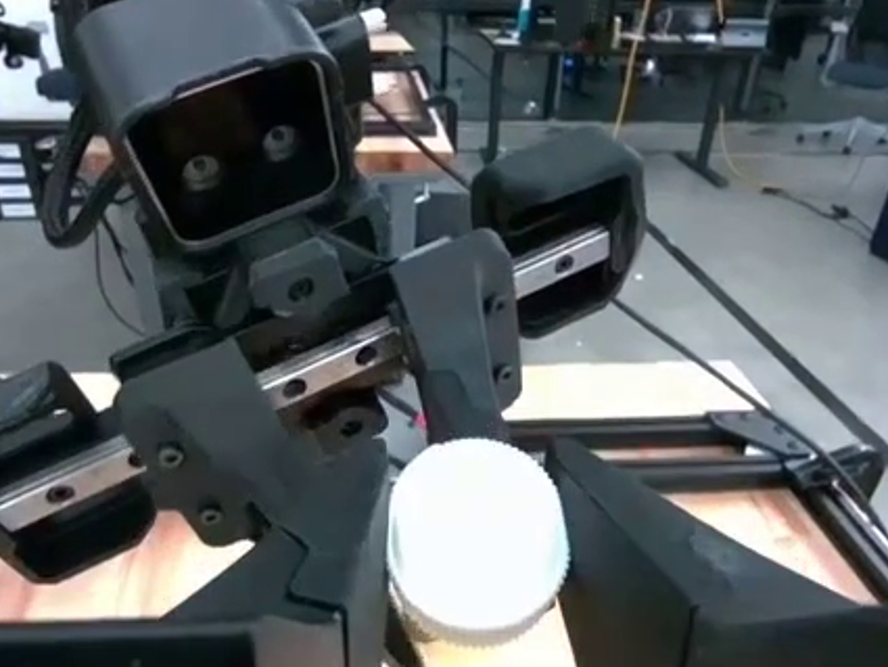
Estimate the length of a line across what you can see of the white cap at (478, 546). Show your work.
Physical size ≈ 2.6 cm
Edge pixels: (478, 440), (478, 645)
Size in pixels = 645 − 440 = 205 px
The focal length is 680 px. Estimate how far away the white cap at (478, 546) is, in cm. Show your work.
Distance = focal length × physical size / size in pixels = 680 × 2.6 / 205 = 8.6 cm
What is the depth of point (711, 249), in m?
2.970
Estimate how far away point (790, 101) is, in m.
4.158
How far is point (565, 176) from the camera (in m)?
0.164
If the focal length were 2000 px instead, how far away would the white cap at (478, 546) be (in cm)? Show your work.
Distance = focal length × physical size / size in pixels = 2000 × 2.6 / 205 = 25.4 cm
